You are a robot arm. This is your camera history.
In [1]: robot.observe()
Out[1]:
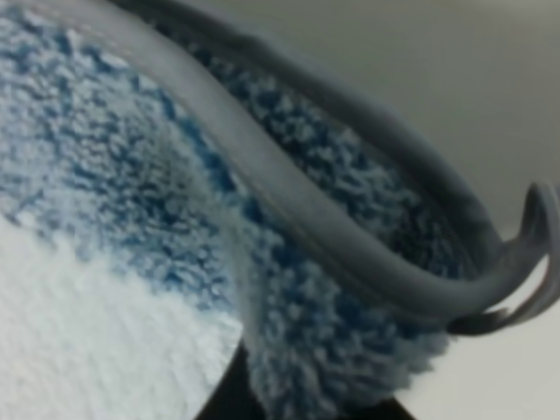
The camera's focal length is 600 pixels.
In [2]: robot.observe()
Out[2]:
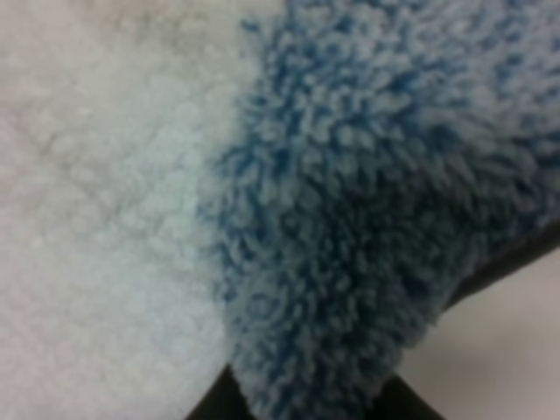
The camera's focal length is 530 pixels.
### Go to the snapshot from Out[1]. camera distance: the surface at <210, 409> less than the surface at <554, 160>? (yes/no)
Yes.

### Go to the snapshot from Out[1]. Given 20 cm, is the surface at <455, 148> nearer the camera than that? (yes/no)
Yes.

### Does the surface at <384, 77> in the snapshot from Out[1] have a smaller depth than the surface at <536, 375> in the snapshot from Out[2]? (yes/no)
No.

